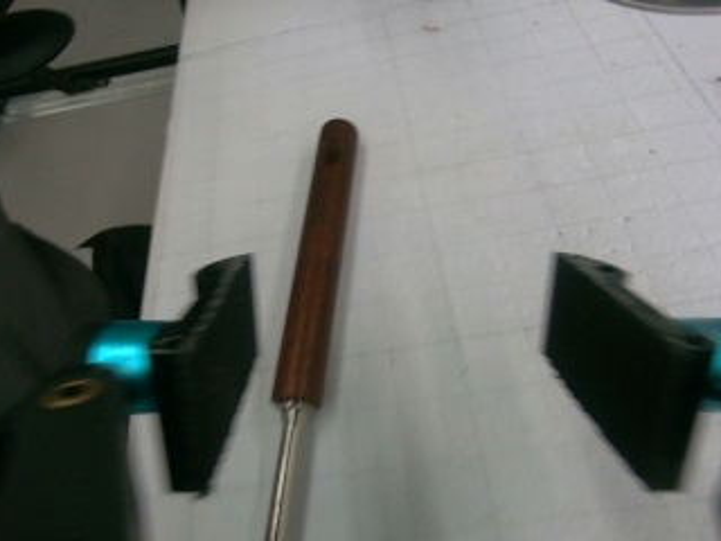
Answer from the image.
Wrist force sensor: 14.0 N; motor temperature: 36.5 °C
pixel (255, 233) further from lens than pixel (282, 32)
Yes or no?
no
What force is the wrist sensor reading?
The wrist force sensor reads 14.0 N.
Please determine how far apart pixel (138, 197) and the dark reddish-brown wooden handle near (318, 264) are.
~41.1 inches
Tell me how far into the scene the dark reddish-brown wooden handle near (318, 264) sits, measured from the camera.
That's 7.2 inches.
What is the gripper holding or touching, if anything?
Nothing, its fingers are open
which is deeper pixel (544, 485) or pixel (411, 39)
pixel (411, 39)
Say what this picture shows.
It shows a tool with a brown handle and a metal shaft lying on a white gridded surface, seen between the two open fingers of a gripper.
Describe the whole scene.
A tool with a reddish-brown handle and a thin metal shaft lies on a white surface marked with a faint grid. Two dark gripper fingers with teal parts behind them reach in from the left and right. Some dark objects and a grey area can be seen past the edge of the surface on the left.
